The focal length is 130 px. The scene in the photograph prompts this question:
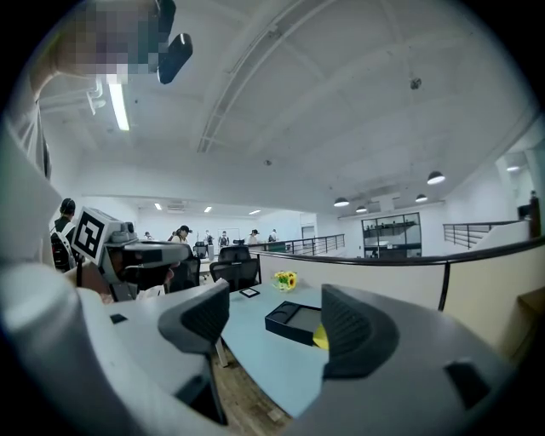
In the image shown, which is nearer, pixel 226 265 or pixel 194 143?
pixel 226 265

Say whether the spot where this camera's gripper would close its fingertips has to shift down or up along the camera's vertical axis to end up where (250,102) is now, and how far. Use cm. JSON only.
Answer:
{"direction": "up", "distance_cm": 221.0}

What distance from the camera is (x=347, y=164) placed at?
3.846m

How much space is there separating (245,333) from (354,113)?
3.730 m

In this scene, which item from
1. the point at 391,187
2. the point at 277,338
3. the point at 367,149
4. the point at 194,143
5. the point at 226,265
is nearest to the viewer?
the point at 277,338

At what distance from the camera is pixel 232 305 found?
2.649 feet

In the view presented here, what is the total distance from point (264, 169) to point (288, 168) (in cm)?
92.2

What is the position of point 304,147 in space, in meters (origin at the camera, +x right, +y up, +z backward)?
(0.852, 1.980, -3.277)

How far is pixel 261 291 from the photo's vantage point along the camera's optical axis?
1043mm

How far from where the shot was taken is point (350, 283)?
809 millimetres

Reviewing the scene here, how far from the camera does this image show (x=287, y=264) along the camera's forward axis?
131.7 cm

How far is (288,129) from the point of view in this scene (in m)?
2.667

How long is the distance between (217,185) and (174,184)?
1.032m

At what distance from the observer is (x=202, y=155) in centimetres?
287.3

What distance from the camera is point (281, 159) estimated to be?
12.643 ft

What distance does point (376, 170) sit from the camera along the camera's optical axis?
3.934m

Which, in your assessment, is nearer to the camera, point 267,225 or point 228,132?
point 228,132

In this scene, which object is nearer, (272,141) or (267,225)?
(272,141)

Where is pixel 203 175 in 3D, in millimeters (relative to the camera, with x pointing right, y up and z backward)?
(-1745, 1070, -2898)

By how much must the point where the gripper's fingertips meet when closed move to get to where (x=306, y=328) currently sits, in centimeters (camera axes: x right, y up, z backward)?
(15.2, -44.1, -36.0)

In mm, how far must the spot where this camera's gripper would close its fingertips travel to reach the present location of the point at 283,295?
1021

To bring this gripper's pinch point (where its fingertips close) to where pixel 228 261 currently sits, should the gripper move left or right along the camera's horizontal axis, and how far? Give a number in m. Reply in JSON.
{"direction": "left", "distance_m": 0.439}

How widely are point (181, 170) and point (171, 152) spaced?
58.1 cm

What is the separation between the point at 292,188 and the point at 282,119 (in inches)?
96.84

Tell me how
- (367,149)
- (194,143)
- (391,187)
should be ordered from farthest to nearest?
(391,187)
(367,149)
(194,143)

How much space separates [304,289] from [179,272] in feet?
4.613

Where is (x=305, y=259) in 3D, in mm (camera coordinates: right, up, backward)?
(293, -381, -1155)
